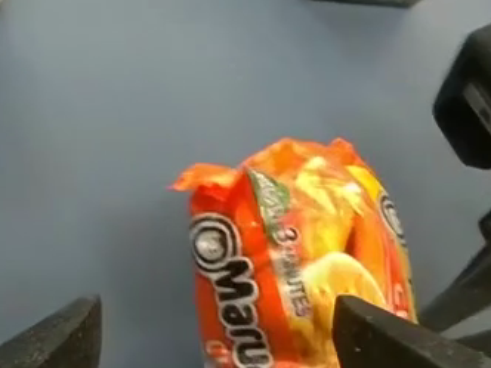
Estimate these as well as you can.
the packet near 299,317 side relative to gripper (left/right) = Right.
